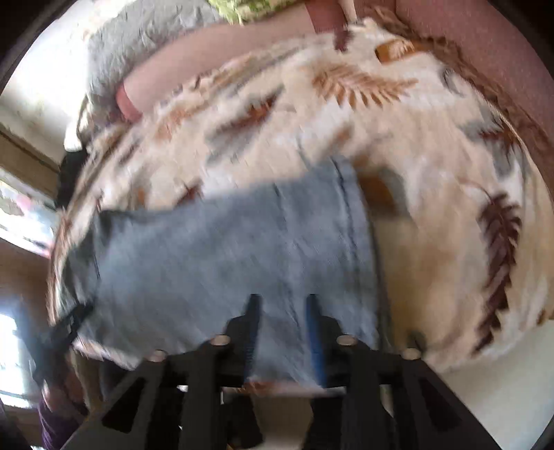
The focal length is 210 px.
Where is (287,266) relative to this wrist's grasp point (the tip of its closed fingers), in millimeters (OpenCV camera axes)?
(4, -19, 40)

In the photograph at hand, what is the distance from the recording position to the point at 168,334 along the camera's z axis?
7.89 inches

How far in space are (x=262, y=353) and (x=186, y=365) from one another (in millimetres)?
101

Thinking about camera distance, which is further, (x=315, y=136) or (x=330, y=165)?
(x=315, y=136)

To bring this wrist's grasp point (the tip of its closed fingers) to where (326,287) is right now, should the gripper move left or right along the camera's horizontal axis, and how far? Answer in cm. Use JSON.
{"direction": "right", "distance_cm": 3.3}

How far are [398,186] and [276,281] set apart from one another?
0.452 ft

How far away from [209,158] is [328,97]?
19.2 centimetres

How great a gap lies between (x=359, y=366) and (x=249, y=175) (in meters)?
0.223

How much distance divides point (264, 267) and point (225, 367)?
0.113 m

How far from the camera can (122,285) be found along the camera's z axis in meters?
0.252

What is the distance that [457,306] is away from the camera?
0.121 metres

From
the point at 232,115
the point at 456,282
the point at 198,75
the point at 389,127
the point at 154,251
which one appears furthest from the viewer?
the point at 198,75

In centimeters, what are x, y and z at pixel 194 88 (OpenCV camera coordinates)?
(-22.9, -41.6, 41.8)

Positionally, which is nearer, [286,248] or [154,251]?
[286,248]

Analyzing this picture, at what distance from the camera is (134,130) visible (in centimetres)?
49.8

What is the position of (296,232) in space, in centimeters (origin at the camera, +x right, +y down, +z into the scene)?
(1.3, -1.0, 17.1)

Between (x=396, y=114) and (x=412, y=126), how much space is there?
28mm

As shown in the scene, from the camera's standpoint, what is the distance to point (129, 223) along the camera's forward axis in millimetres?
289

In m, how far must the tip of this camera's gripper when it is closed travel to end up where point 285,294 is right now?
0.037

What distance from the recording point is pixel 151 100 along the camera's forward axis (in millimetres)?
495

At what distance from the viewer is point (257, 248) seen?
182 millimetres

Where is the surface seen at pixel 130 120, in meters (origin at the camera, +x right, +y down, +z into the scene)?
(-0.567, -0.466, 0.548)

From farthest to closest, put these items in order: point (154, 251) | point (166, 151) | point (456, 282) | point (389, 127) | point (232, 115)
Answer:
point (166, 151) → point (232, 115) → point (154, 251) → point (389, 127) → point (456, 282)

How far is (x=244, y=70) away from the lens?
35.2cm

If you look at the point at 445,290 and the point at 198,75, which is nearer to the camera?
the point at 445,290

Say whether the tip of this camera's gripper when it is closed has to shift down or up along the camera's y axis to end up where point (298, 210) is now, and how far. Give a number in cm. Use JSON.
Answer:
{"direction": "up", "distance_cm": 6.4}

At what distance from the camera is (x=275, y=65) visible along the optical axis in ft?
1.044
